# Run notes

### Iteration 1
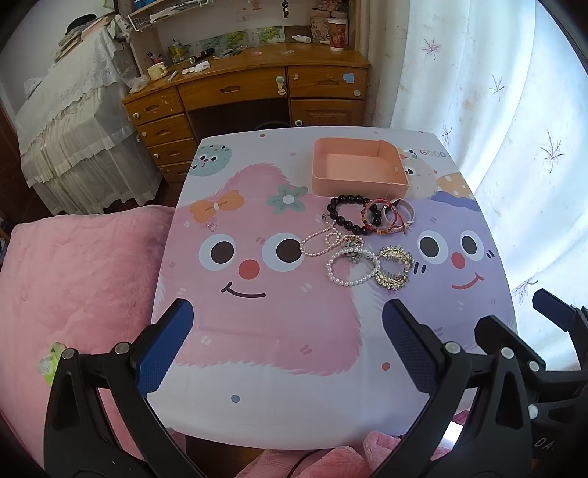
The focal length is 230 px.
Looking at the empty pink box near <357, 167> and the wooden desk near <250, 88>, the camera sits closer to the empty pink box.
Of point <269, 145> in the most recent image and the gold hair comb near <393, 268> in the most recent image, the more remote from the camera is point <269, 145> in the most recent image.
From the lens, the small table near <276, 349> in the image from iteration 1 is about twenty-nine centimetres away.

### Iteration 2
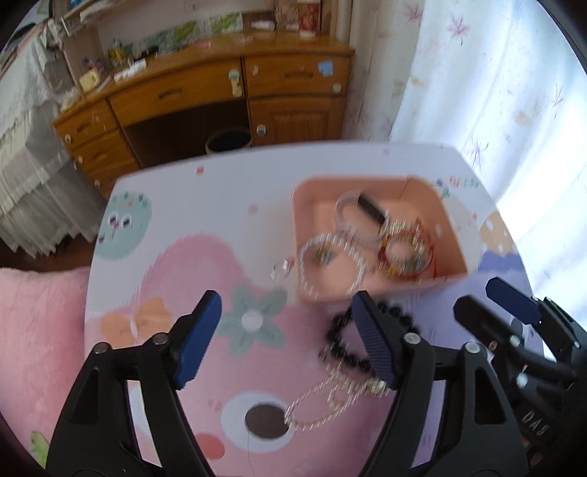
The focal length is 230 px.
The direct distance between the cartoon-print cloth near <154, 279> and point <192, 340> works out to nineteen centimetres.

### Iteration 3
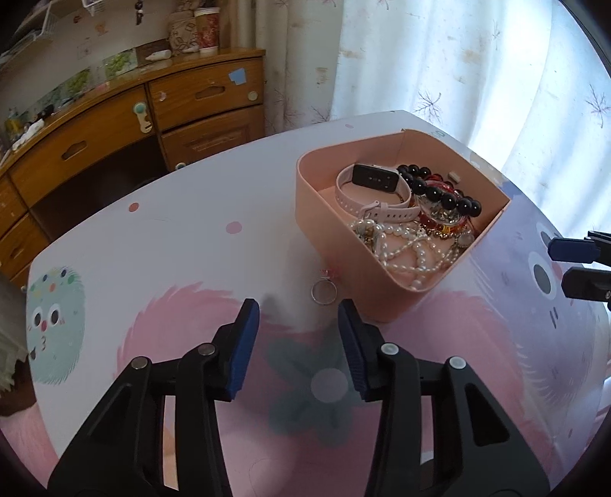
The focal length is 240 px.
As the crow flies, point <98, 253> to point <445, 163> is thirty-six centimetres.
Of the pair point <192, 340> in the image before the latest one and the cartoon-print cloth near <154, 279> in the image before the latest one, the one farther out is the cartoon-print cloth near <154, 279> in the image before the latest one.
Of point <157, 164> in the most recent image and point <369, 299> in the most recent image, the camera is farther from point <157, 164> in the most recent image.
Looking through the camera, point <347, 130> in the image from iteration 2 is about seventy-eight centimetres away.
